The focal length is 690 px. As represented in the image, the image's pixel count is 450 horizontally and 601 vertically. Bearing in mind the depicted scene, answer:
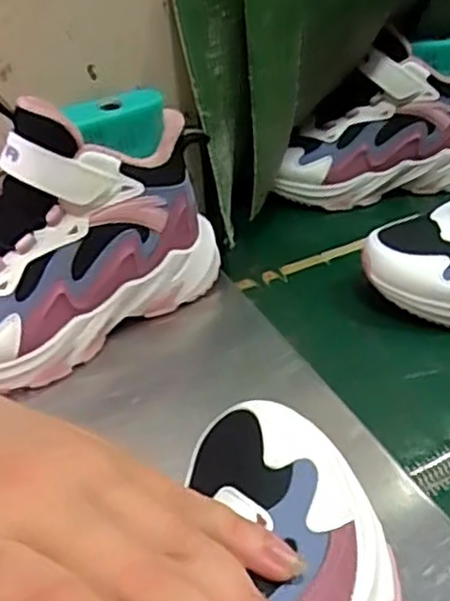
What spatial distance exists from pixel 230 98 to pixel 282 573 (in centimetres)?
38.8

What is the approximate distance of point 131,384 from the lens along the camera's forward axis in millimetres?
495

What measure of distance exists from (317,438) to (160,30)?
1.101 feet

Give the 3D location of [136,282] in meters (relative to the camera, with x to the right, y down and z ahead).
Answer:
(-0.058, -0.011, 0.466)

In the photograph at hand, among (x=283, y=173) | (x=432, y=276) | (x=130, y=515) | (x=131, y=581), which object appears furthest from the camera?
(x=283, y=173)

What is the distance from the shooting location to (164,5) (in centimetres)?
47.5

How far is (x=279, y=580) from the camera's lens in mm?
205

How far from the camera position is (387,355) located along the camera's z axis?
1.659ft

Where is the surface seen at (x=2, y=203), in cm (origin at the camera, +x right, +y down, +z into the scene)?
(-13.4, -5.8, 43.5)

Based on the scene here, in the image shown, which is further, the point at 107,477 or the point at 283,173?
the point at 283,173

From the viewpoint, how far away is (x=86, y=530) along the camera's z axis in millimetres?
180

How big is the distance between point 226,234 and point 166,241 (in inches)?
3.48

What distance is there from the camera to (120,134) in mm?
447

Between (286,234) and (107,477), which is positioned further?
(286,234)

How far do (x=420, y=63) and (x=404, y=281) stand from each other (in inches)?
9.32

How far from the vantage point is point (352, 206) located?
661 mm

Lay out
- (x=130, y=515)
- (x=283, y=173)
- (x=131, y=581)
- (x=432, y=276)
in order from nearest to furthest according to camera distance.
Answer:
(x=131, y=581), (x=130, y=515), (x=432, y=276), (x=283, y=173)

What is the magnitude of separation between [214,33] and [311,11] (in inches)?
3.13

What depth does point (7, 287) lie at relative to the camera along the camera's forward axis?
425 mm

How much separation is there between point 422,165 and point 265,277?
0.207 metres

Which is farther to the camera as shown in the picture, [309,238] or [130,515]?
[309,238]

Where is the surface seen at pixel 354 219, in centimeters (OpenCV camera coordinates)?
(12.6, -7.8, 66.7)

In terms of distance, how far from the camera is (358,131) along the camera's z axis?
643 millimetres
